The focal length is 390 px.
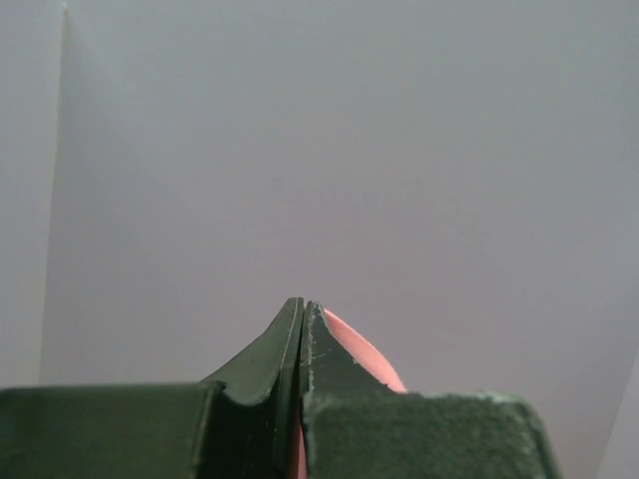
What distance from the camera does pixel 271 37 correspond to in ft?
2.007

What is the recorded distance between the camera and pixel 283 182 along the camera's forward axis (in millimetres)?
660

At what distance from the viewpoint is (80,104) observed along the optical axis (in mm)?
588

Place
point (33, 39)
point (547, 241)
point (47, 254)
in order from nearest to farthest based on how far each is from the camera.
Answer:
point (33, 39), point (47, 254), point (547, 241)

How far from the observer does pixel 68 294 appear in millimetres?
643

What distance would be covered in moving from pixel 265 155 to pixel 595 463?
1.039m

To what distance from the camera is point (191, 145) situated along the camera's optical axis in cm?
62.9

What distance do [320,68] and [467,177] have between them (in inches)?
12.75

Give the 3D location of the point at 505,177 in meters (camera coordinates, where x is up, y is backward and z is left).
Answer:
(0.123, -0.723, -0.336)

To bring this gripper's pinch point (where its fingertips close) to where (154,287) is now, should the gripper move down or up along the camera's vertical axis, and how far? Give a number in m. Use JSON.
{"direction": "down", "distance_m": 0.052}

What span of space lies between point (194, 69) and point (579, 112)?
69.5 cm

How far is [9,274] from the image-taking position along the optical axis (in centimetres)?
60.1

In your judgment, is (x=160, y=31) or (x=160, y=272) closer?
(x=160, y=31)

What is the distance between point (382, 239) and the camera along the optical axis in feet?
2.313

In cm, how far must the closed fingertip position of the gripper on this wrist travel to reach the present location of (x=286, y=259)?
53.5

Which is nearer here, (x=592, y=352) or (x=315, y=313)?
(x=315, y=313)

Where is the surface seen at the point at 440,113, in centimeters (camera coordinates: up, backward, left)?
(22.7, -68.0, -20.2)

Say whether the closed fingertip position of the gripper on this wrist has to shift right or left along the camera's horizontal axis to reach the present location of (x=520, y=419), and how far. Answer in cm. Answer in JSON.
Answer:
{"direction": "right", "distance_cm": 2.4}

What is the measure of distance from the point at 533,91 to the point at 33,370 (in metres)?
0.990

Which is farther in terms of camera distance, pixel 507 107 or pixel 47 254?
pixel 507 107

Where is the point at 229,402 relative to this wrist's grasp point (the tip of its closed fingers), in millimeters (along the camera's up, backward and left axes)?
(7, 107, 2)

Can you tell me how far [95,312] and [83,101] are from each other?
0.342m

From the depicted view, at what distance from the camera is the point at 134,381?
26.44 inches

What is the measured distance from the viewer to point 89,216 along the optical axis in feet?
2.048

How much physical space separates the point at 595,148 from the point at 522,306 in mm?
339

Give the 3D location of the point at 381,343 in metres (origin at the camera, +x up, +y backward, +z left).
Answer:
(-0.194, -0.747, -0.107)

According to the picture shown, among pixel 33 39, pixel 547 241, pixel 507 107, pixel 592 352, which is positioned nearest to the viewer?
pixel 33 39
